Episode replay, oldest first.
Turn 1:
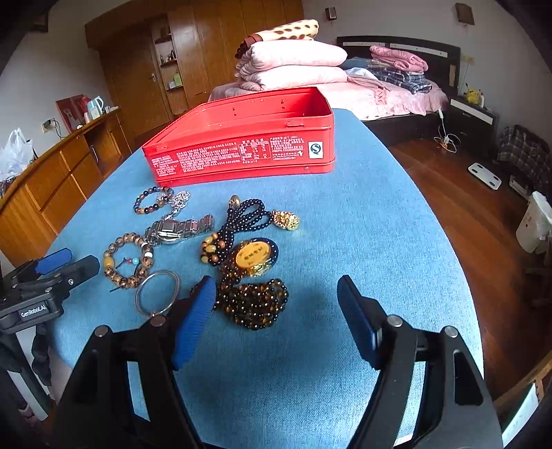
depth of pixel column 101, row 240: 21.3 cm
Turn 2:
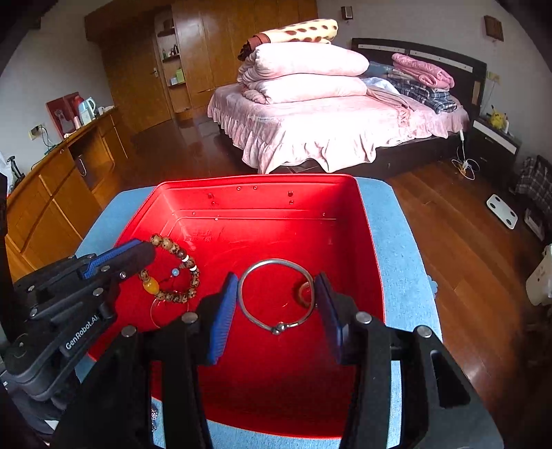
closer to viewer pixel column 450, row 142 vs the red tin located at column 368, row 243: The red tin located at column 368, row 243
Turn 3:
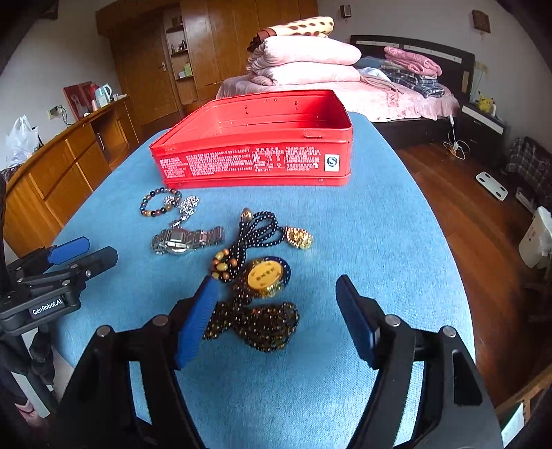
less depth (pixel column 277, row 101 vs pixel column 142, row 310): Pixel column 142, row 310
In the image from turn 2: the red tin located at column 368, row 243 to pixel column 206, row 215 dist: 21.9 cm
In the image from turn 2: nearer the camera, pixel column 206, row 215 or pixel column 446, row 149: Pixel column 206, row 215
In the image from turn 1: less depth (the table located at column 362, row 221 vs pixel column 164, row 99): The table located at column 362, row 221
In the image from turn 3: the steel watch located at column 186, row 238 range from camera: 18.7 cm
